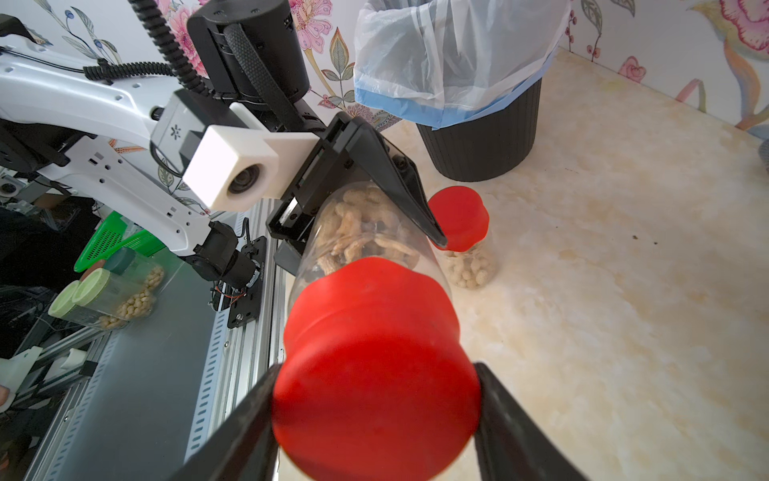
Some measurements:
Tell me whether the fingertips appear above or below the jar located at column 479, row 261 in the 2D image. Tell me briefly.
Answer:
In the 2D image, the fingertips are below the jar located at column 479, row 261.
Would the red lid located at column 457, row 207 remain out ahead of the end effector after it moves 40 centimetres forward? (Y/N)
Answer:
N.
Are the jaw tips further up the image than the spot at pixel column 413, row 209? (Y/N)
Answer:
N.
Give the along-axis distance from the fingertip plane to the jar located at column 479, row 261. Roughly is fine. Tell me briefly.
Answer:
About 23 centimetres, forward only.
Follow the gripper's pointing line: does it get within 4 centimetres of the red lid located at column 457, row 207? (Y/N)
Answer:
N.
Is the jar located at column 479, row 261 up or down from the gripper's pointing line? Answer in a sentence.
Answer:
You'd move down.
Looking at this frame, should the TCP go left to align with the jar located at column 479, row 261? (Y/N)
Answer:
N.
